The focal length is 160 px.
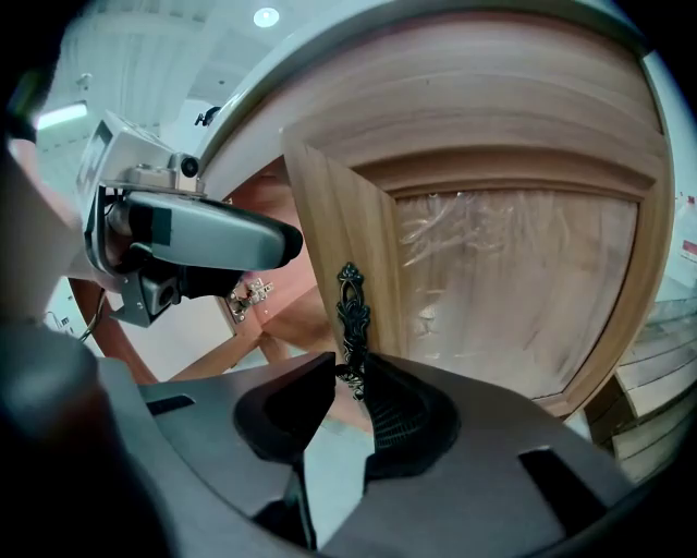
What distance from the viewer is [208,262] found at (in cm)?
7.1

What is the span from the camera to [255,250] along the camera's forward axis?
0.080 metres

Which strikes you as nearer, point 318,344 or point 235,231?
point 235,231

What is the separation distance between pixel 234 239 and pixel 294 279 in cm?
38.6

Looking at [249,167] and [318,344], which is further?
[318,344]

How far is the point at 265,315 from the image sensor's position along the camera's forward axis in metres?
0.356

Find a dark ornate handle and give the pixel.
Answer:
(352, 311)

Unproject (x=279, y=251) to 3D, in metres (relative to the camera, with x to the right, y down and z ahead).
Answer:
(-0.040, -0.012, 0.088)

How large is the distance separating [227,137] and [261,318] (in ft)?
1.132

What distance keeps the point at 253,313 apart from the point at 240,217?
1.041 feet

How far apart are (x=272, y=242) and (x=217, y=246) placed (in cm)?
2.9

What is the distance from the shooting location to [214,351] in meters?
0.243

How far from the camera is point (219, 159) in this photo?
0.526 feet

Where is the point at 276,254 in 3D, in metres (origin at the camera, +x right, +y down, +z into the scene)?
(-0.042, -0.010, 0.088)

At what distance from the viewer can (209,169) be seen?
0.591 ft

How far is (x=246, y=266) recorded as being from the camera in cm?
8.1

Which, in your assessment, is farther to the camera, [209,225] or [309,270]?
[309,270]

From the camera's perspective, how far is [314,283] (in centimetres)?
51.8
